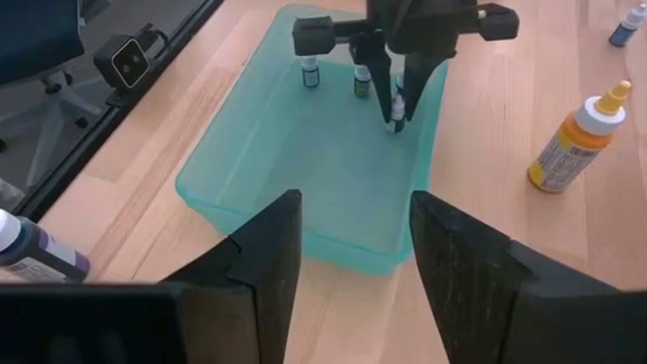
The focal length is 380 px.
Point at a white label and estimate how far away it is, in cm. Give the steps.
Location: (570, 159)
Edges: (548, 146), (576, 175)
Size in pixels = sqrt((576 - 548)**2 + (175 - 146)**2) = 40 px
Actual size ~ 3.3 cm
Depth = focal length * actual size / size in pixels = 380 * 3.3 / 40 = 31.4 cm
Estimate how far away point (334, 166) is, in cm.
36.9
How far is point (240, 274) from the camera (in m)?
0.06
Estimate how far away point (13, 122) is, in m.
1.44
